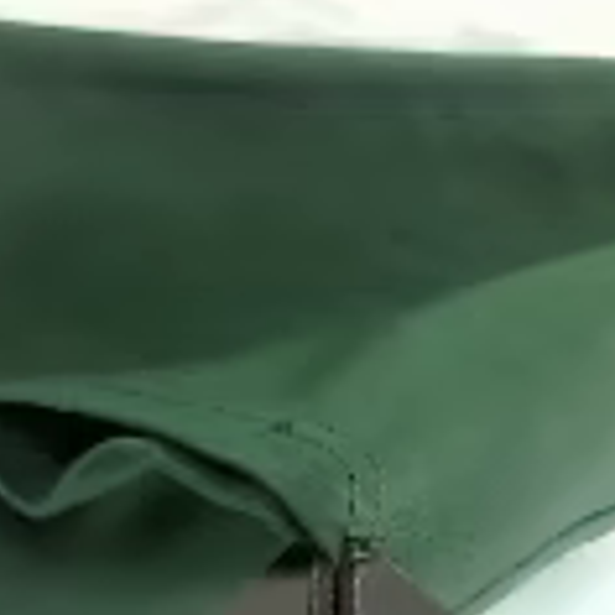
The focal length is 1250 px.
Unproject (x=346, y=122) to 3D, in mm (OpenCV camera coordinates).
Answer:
(10, -49, 338)

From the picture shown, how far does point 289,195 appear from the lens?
1.061ft

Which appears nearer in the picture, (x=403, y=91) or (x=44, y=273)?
(x=44, y=273)

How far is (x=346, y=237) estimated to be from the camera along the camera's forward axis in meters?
0.339

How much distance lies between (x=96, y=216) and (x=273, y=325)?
0.195 ft

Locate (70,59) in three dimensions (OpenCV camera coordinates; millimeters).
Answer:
(-51, -53, 275)

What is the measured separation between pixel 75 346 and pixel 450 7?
16.4 centimetres

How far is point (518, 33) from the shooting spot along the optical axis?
39.7 cm

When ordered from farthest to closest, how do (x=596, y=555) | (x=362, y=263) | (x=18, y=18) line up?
1. (x=596, y=555)
2. (x=362, y=263)
3. (x=18, y=18)

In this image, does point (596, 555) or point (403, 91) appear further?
point (596, 555)

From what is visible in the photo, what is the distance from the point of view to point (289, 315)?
1.063ft

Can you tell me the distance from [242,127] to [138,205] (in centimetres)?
3.8

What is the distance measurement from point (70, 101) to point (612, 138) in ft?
0.711

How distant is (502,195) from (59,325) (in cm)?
16.4

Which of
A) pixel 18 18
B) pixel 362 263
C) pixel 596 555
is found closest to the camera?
pixel 18 18

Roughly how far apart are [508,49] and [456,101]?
0.034 meters

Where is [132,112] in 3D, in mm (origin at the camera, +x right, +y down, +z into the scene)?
(-39, -44, 287)

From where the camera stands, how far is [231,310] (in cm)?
31.1

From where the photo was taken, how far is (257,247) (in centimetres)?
31.7

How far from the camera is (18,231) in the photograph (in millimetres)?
268

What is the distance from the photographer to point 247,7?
0.314 meters

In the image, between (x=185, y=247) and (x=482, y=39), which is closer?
(x=185, y=247)

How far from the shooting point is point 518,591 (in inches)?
16.51
